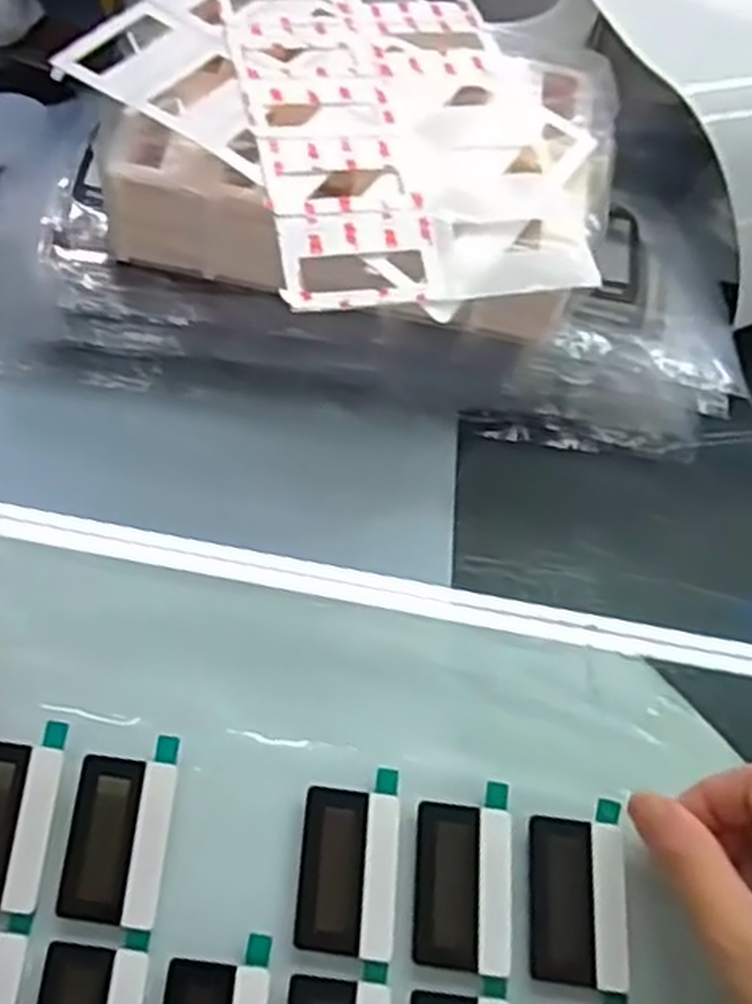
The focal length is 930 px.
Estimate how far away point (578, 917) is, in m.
0.327
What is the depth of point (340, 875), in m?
0.324
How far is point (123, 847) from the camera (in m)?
0.323
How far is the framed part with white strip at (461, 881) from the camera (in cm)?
32.7
